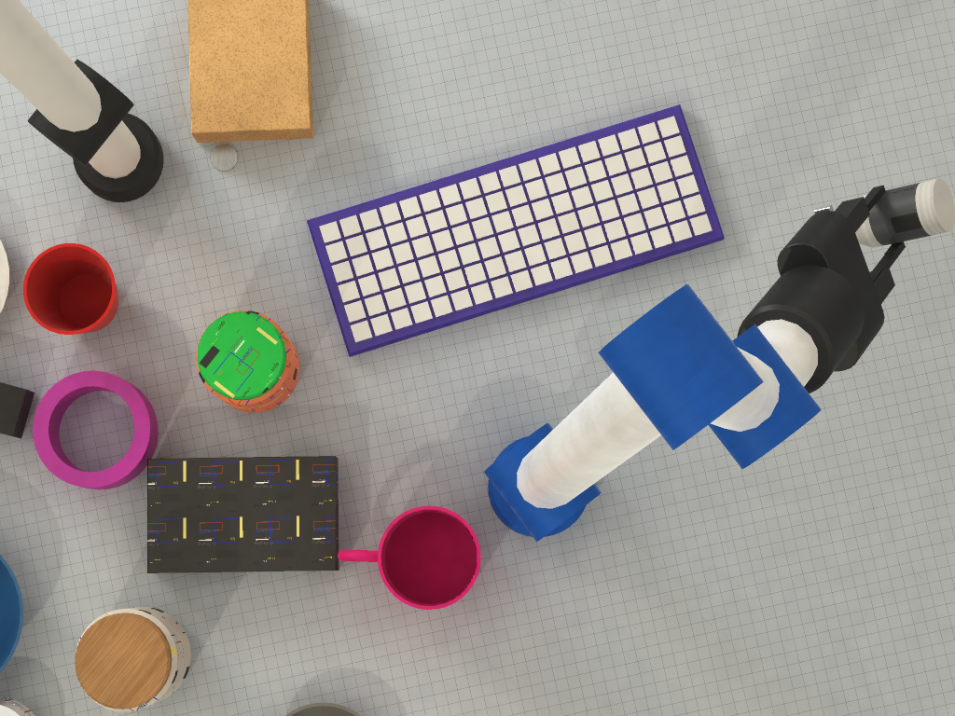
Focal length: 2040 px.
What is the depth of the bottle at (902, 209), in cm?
166.2
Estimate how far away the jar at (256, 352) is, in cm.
173.3
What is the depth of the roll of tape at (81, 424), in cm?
179.3
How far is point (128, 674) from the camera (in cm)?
171.2
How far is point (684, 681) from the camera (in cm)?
182.7
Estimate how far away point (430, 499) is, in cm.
184.3
